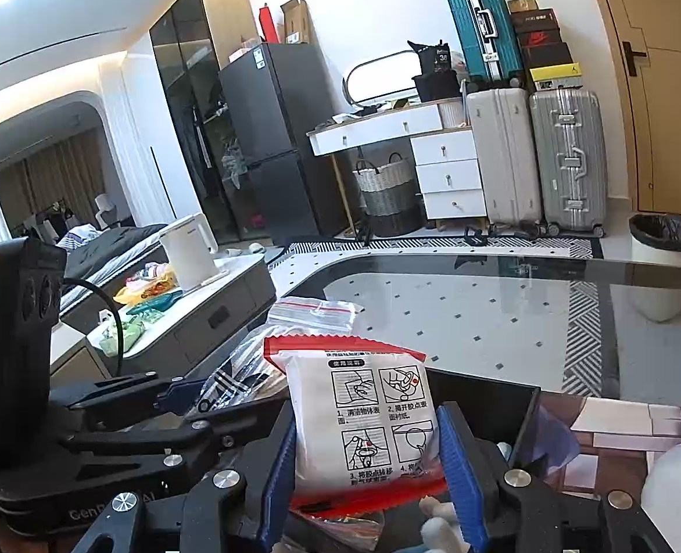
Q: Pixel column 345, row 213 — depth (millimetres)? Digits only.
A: 2446
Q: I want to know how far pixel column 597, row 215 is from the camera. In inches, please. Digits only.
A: 54.5
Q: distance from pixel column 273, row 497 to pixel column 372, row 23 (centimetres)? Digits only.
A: 252.7
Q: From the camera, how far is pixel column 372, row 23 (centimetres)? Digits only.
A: 190.1
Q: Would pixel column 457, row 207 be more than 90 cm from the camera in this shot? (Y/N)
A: Y
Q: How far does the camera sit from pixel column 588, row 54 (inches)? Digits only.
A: 53.9
